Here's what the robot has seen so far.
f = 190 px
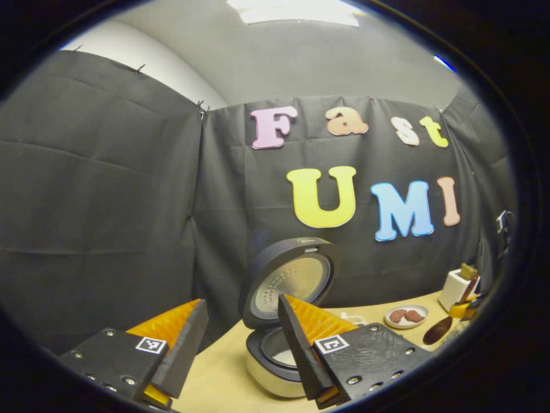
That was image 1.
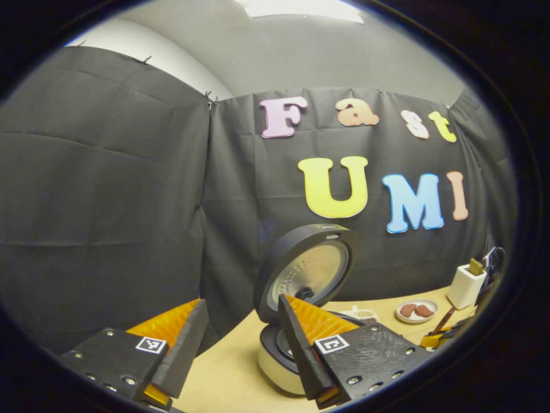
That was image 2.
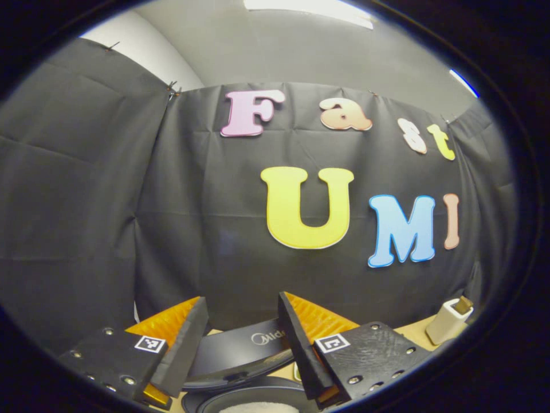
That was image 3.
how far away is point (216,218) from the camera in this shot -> 635 mm
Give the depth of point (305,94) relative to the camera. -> 791 mm
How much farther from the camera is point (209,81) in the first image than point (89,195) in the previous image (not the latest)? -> 1695 mm
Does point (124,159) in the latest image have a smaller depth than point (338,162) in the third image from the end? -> Yes
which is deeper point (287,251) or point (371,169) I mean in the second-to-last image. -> Point (371,169)
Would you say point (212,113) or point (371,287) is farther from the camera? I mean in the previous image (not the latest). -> Point (212,113)
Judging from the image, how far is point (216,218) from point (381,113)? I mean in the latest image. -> 1026 mm
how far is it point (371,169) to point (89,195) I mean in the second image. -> 1214 mm
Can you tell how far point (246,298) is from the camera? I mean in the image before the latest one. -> 869 mm
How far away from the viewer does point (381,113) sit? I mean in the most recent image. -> 748 mm
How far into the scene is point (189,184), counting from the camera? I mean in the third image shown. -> 664 mm
